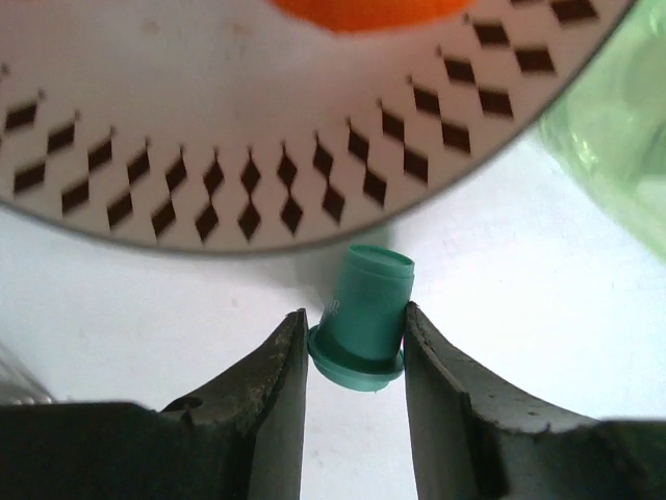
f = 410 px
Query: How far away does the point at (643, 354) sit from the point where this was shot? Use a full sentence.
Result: Measured from the camera, the point at (643, 354) is 177 millimeters away.
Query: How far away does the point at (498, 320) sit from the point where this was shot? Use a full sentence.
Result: Measured from the camera, the point at (498, 320) is 168 millimeters away.
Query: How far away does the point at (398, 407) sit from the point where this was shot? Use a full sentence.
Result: Measured from the camera, the point at (398, 407) is 194 millimeters away.
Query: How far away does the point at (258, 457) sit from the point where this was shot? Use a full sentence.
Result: Measured from the camera, the point at (258, 457) is 71 millimeters away.
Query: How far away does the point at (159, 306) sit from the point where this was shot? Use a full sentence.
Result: Measured from the camera, the point at (159, 306) is 166 millimeters away.
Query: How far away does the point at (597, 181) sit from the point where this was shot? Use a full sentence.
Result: Measured from the camera, the point at (597, 181) is 139 millimeters away.
